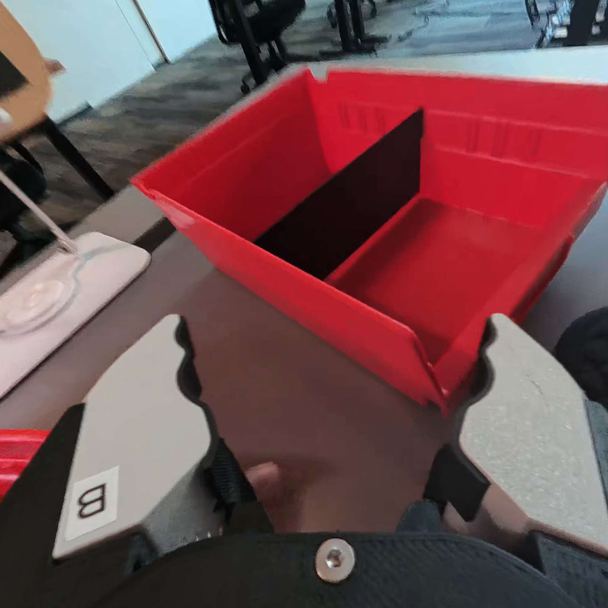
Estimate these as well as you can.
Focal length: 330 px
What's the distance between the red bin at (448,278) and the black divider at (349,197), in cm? ~10.3 cm
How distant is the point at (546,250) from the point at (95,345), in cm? ~38.9 cm
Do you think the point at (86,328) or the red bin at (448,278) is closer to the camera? The red bin at (448,278)
